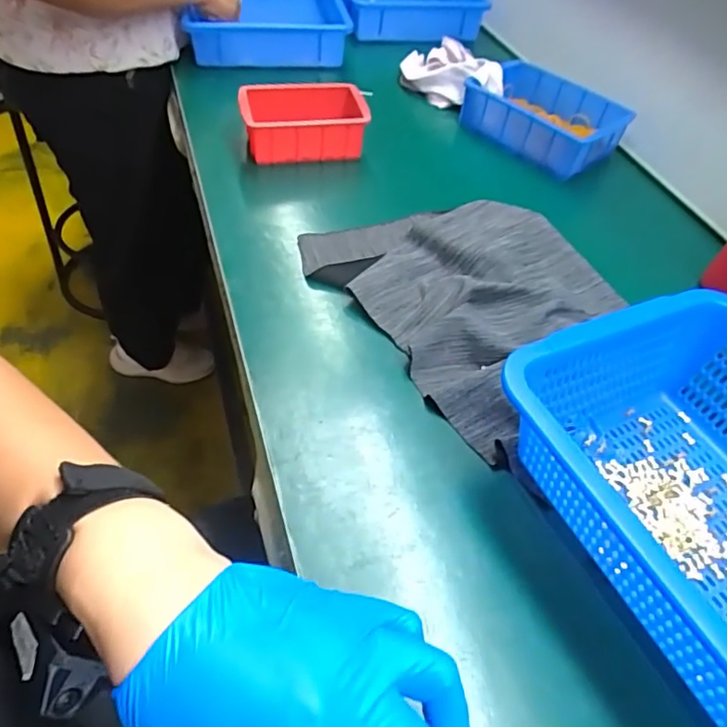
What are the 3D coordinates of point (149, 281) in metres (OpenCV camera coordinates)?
(-0.583, -0.223, 1.534)

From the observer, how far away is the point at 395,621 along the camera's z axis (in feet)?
0.815

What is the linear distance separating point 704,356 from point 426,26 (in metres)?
0.770

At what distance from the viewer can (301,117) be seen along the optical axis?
0.672m

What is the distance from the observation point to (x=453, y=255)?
573mm

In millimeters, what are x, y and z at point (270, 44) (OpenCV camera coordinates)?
(-134, -459, 811)

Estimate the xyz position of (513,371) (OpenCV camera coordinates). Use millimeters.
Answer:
(100, 5, 378)

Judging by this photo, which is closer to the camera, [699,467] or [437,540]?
[437,540]

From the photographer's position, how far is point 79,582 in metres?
0.230

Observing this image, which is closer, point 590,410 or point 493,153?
point 590,410

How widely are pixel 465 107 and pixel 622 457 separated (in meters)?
0.537

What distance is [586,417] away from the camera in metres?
0.457

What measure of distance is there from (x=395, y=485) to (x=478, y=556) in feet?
0.250

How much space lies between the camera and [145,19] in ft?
2.440

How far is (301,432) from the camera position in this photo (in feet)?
1.443

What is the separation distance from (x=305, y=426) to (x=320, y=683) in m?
0.250

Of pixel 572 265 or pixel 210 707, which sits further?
pixel 572 265

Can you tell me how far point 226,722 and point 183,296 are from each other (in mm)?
1494

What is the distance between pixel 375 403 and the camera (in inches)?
18.36

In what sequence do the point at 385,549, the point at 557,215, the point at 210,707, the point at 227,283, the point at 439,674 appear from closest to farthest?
the point at 210,707 < the point at 439,674 < the point at 385,549 < the point at 227,283 < the point at 557,215

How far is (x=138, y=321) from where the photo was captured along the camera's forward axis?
156.7 cm

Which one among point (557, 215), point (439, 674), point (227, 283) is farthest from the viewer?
point (557, 215)

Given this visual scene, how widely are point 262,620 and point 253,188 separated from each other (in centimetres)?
55.7
